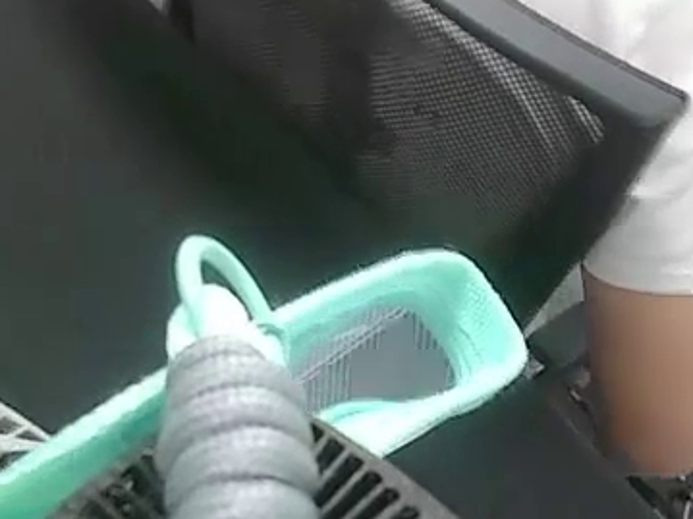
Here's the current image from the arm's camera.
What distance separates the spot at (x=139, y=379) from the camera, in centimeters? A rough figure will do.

38 centimeters

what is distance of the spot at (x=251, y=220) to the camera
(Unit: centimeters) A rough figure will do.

49 centimeters

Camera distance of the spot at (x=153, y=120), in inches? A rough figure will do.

20 inches

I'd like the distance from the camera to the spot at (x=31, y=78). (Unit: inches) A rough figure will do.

19 inches

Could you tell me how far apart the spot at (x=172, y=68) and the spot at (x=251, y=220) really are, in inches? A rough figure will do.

5 inches

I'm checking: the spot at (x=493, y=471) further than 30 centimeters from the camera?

yes

